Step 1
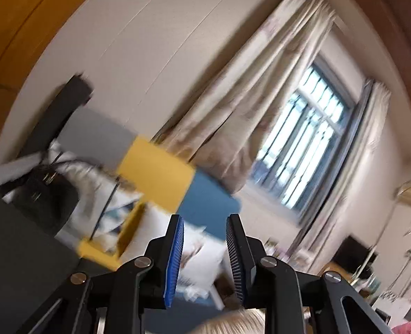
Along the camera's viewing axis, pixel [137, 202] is 1.0 metres out.
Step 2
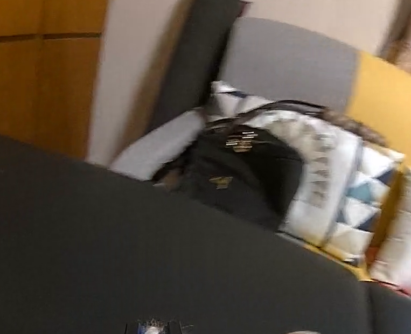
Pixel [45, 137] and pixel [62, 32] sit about 0.4 metres from each other.
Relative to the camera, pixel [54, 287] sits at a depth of 0.3 metres.
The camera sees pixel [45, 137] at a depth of 1.0 metres.
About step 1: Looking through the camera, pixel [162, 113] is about 1.2 metres away.
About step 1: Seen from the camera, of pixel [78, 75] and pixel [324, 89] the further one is pixel [324, 89].
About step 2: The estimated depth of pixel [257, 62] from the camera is 0.9 metres.
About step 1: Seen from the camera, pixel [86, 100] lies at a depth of 1.0 metres.
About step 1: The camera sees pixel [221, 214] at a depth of 1.2 metres.
